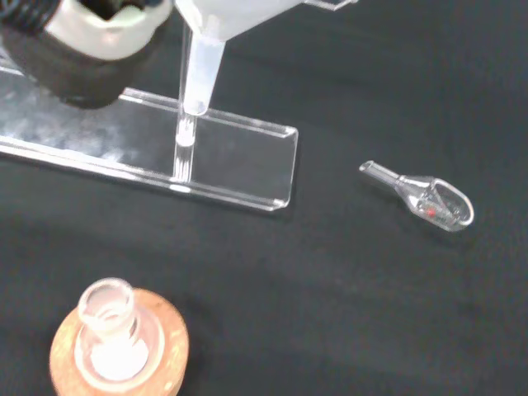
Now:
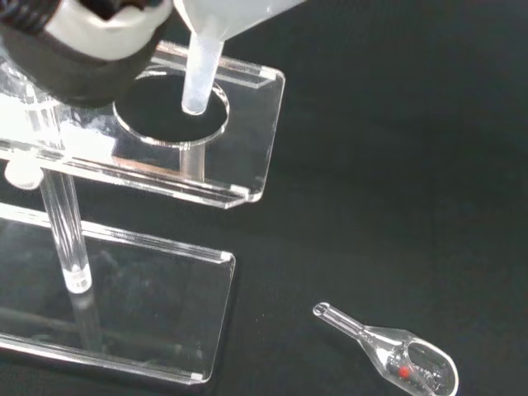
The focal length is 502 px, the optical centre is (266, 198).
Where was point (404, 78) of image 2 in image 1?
[419, 21]
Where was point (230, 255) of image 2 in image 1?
[293, 129]
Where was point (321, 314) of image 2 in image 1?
[366, 169]
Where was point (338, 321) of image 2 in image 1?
[379, 173]
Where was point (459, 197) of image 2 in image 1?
[468, 104]
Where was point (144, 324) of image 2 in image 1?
[234, 170]
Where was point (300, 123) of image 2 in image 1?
[337, 47]
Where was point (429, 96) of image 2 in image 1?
[440, 34]
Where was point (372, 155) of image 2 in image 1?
[397, 72]
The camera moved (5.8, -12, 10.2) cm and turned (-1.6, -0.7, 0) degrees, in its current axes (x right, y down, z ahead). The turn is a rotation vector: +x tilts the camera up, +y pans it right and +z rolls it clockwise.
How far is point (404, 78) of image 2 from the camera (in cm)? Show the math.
In image 1: (419, 21)
Lens distortion: small
With the camera's turn undone = (419, 21) rotated by (1.6, 0.7, 0) degrees = (427, 4)
Parallax in y = 4 - 78 = -74 px
Pixels from centre = 4 - 198 = -194 px
Depth = (focal length * move down - pixels from centre * move ahead) / parallax = (502 * (-12) - (-194) * 10.2) / (-74) = (-6024 - (-1978.8)) / (-74) = -4045.2 / (-74) = 54.7 cm
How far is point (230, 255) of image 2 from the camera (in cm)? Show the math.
In image 1: (293, 129)
Lens distortion: small
With the camera's turn undone = (293, 129) rotated by (1.6, 0.7, 0) degrees = (299, 115)
Parallax in y = 115 - 255 = -140 px
Pixels from centre = 115 - 198 = -83 px
Depth = (focal length * move down - pixels from centre * move ahead) / parallax = (502 * (-12) - (-83) * 10.2) / (-140) = (-6024 - (-846.6)) / (-140) = -5177.4 / (-140) = 37.0 cm
